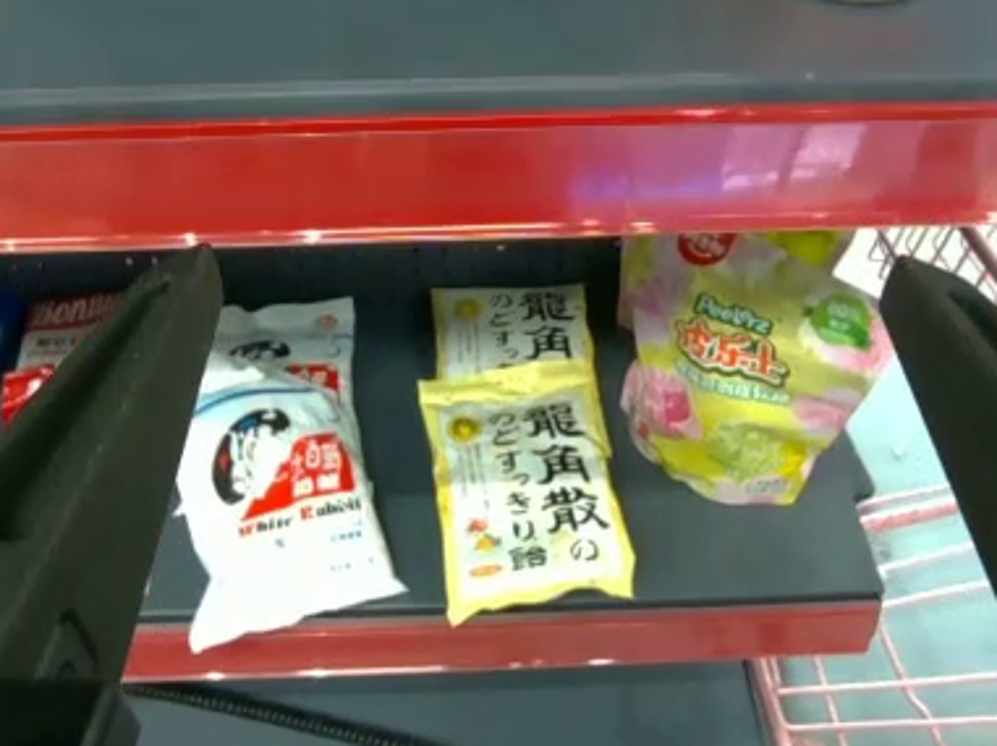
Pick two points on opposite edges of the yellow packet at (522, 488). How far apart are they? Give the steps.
True size ≈ 11.7 cm
Opposite edges: (437, 503), (608, 475)
Apparent size = √((608 − 437)² + (503 − 475)²) = 173 px
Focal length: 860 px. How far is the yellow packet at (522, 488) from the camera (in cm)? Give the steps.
Depth = focal length × true size ÷ apparent size = 860 × 11.7 ÷ 173 = 58.2 cm
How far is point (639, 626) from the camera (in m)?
0.55
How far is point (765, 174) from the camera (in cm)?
26.7
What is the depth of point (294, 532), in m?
0.54
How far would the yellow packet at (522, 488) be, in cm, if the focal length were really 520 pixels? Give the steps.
Depth = focal length × true size ÷ apparent size = 520 × 11.7 ÷ 173 = 35.2 cm
